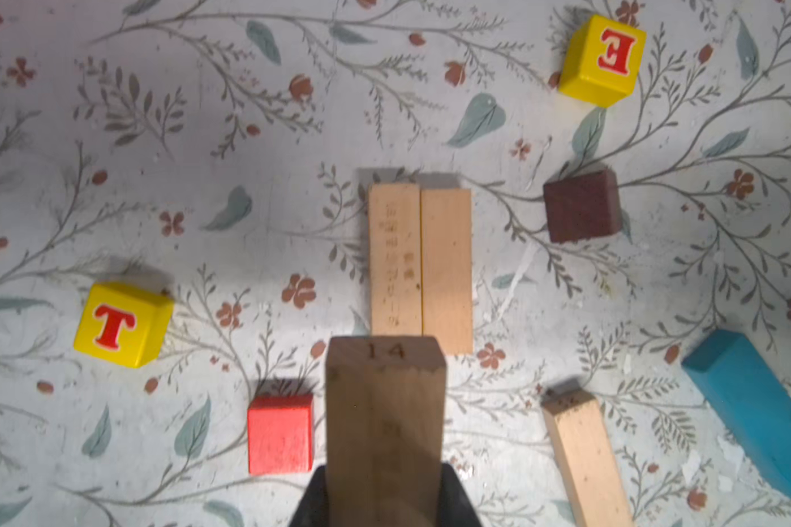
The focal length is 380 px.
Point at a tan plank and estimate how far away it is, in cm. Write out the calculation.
Pixel: (383, 374)
Edges: (326, 472), (440, 472)
Size in the image = 440 - 326 = 114 px
Physical size ≈ 2.4 cm
Depth = focal length × physical size / size in the image = 380 × 2.4 / 114 = 8.0 cm
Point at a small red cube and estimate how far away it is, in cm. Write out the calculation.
Pixel: (278, 417)
Edges: (248, 435), (312, 434)
Size in the image = √((312 - 248)² + (435 - 434)²) = 64 px
Physical size ≈ 3.0 cm
Depth = focal length × physical size / size in the image = 380 × 3.0 / 64 = 17.8 cm
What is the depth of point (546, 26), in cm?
19.6
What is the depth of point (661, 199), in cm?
20.6
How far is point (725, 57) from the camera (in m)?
0.205
